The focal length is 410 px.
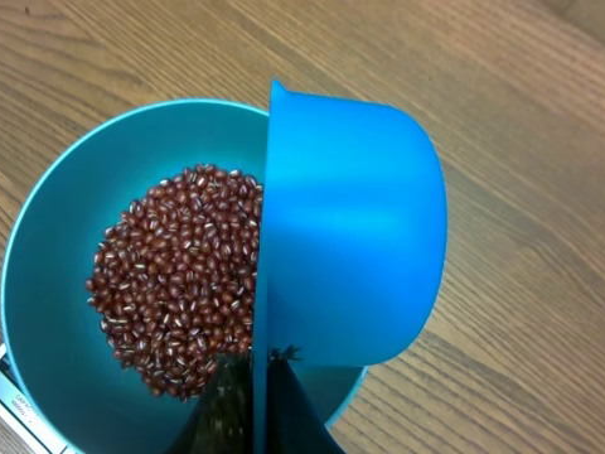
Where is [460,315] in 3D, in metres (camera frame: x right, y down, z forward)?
(0.106, 0.060, 0.286)

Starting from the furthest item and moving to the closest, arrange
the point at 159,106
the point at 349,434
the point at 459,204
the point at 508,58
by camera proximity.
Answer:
the point at 508,58 > the point at 459,204 > the point at 349,434 > the point at 159,106

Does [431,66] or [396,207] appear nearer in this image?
[396,207]

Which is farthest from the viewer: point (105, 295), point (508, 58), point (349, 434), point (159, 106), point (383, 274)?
point (508, 58)

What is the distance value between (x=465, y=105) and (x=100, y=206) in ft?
0.865

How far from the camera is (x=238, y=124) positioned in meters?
0.198

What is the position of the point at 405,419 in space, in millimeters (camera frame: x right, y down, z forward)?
(65, 124, 271)

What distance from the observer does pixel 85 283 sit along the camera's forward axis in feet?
0.695

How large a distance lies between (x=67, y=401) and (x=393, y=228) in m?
0.161

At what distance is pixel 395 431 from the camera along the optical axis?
0.881ft

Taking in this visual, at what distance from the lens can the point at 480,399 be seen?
27.8 cm

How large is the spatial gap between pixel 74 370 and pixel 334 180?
0.536ft

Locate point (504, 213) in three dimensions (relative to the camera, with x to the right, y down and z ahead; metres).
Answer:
(0.142, -0.009, 0.302)

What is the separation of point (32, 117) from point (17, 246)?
6.18 inches

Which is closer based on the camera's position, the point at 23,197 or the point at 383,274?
the point at 383,274

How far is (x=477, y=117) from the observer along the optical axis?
31.3 cm

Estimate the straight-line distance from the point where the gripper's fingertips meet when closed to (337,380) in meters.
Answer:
0.097

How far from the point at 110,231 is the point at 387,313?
17.1 cm

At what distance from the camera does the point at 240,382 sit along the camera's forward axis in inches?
2.93

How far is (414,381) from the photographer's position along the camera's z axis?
275 millimetres

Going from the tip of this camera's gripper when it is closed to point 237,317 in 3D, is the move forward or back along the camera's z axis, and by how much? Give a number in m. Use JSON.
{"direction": "forward", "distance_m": 0.119}

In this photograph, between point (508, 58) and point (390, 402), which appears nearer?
point (390, 402)

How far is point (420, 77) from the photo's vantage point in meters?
0.315

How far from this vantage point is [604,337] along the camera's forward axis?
0.294 meters

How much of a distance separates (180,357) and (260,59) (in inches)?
8.60

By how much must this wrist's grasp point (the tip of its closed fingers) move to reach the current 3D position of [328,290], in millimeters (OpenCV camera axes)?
(16, -18, 10)

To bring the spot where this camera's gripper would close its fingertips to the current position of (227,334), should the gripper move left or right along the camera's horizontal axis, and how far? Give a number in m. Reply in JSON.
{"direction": "left", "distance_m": 0.030}
